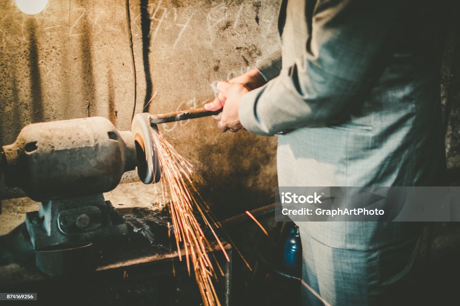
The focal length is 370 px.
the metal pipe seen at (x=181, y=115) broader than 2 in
no
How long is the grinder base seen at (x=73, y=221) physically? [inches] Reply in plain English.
9.7 in.
